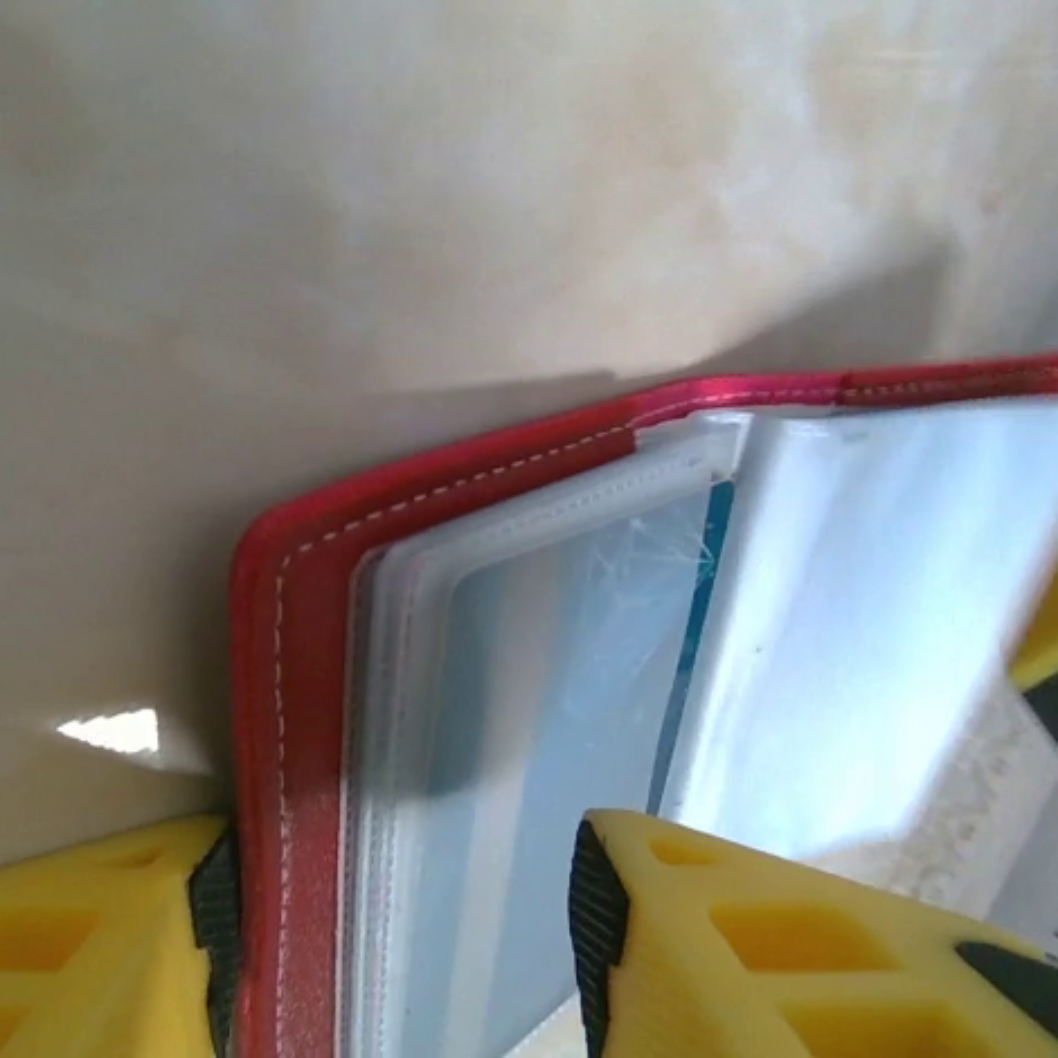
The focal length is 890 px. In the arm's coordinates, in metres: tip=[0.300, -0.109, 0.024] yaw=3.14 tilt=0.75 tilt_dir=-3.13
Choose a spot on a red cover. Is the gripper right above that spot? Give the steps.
Red cover: pixel (296, 561)
Where the gripper would land: (401, 843)
Gap right in the picture ≈ -0.008 m
Gap up in the picture ≈ 0.035 m
Picture right, in the arm's axes = (cos(yaw), sin(yaw)) = (cos(3.14), sin(3.14)) = (-1.000, 0.002)
Picture up, in the arm's axes = (-sin(yaw), cos(yaw)) = (-0.002, -1.000)
Move = gap right * picture right + gap up * picture up = -0.008 * (-1.000, 0.002) + 0.035 * (-0.002, -1.000) = (0.008, -0.035) m
Target = tip + move = (0.300, -0.109) + (0.008, -0.035) = (0.308, -0.144) m
Length of the move = sqrt(0.008^2 + (-0.035)^2) = 0.036 m
Lined up (within 0.02 m)? 0.036 >= 0.02, so no
